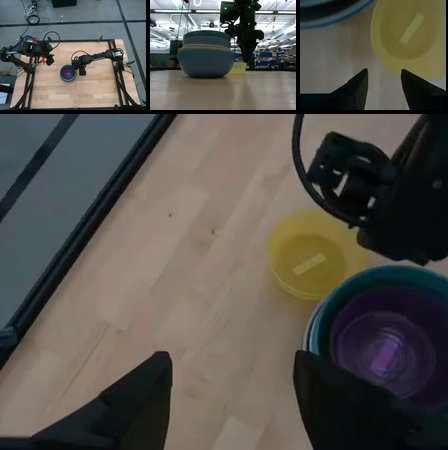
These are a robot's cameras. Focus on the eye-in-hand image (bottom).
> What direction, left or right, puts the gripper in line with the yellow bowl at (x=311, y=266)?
Right, I think.
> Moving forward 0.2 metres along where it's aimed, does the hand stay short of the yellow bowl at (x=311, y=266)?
Yes.
